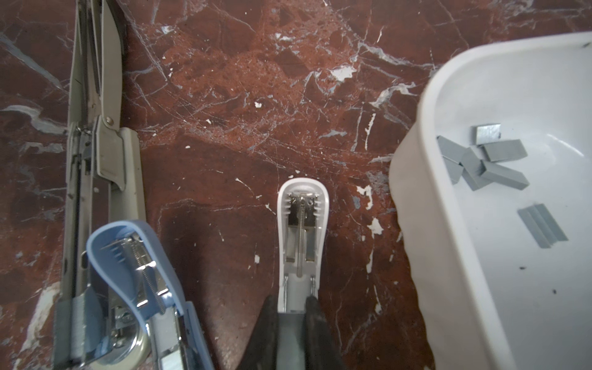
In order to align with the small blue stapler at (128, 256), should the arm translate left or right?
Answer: Left
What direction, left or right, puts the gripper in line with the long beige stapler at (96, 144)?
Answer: Left
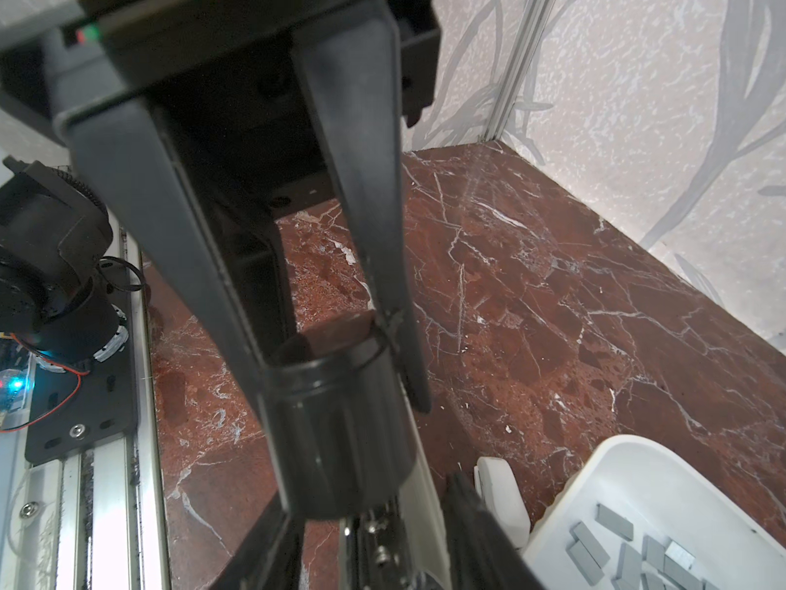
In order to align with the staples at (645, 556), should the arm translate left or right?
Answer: Right
